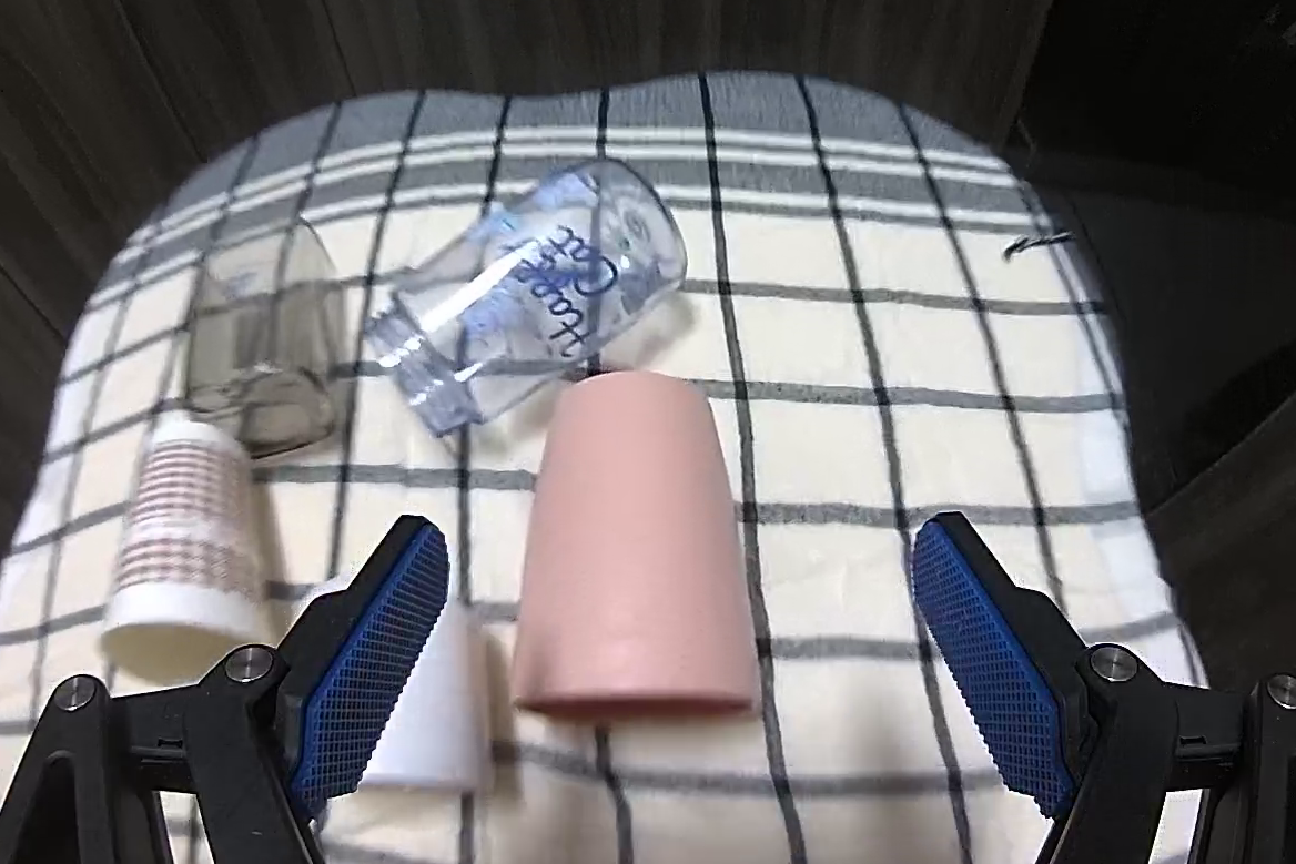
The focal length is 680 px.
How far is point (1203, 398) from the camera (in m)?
0.51
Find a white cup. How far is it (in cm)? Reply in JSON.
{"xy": [184, 601], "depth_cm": 16.8}
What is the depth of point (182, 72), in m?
0.86
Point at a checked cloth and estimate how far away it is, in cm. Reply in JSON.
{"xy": [838, 851], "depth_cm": 18.0}
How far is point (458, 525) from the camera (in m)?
0.26
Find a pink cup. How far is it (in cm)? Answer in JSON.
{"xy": [635, 606], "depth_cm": 17.2}
